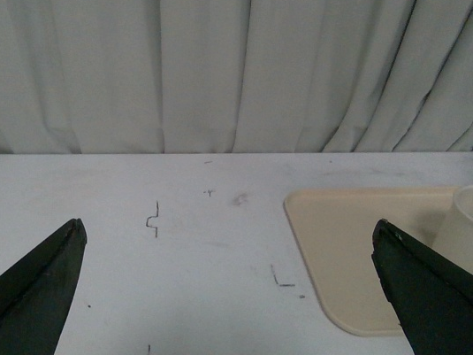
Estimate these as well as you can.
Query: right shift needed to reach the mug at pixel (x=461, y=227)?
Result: Yes
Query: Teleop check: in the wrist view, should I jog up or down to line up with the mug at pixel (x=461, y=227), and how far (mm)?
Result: Down: 187 mm
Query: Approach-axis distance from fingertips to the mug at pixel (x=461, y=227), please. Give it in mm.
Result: 199 mm
